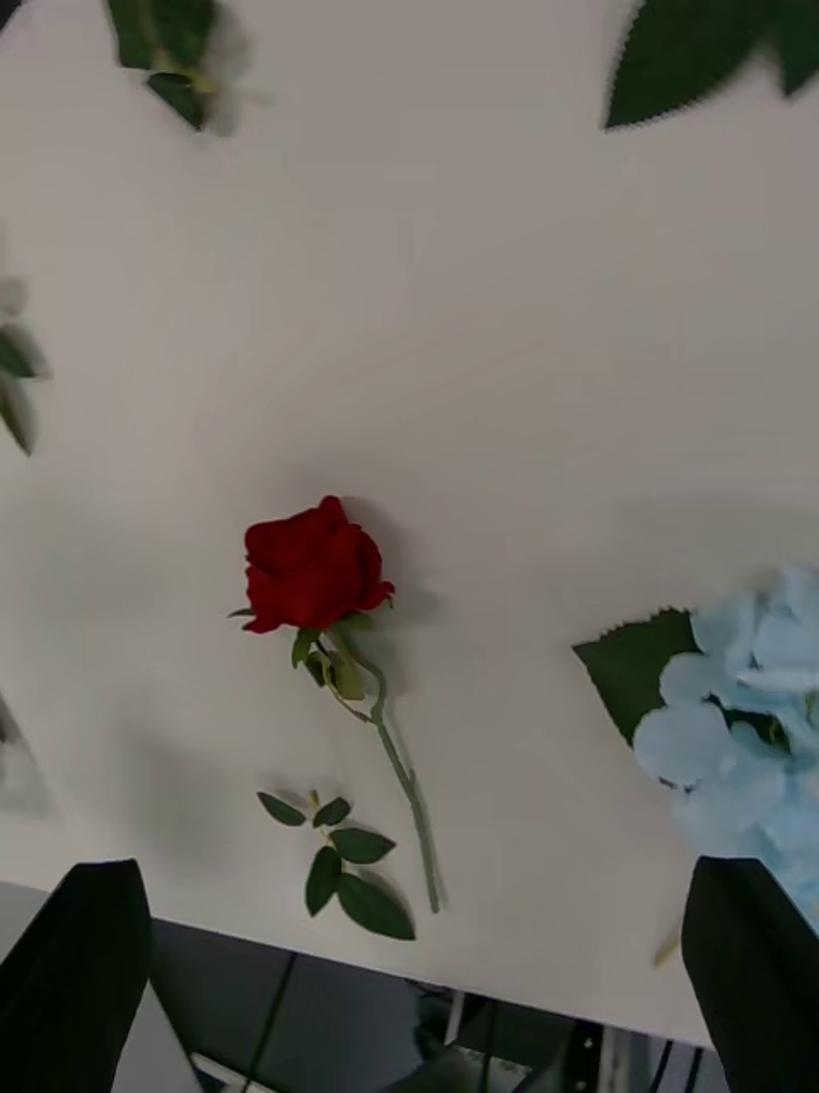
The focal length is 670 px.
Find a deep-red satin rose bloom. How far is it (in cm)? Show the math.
Location: (319, 567)
Opposite edges: (247, 593), (375, 544)
Size in the image = √((375 - 247)² + (593 - 544)²) = 137 px
Actual size ≈ 7.8 cm
Distance = focal length × actual size / size in the image = 670 × 7.8 / 137 = 38.1 cm
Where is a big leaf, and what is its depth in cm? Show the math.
Location: (627, 670)
Opposite edges: (601, 696), (695, 644)
Size in the image = √((695 - 601)² + (696 - 644)²) = 107 px
Actual size ≈ 4.6 cm
Distance = focal length × actual size / size in the image = 670 × 4.6 / 107 = 28.8 cm
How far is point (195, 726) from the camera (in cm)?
57.1
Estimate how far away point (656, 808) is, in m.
0.366
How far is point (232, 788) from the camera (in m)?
0.576
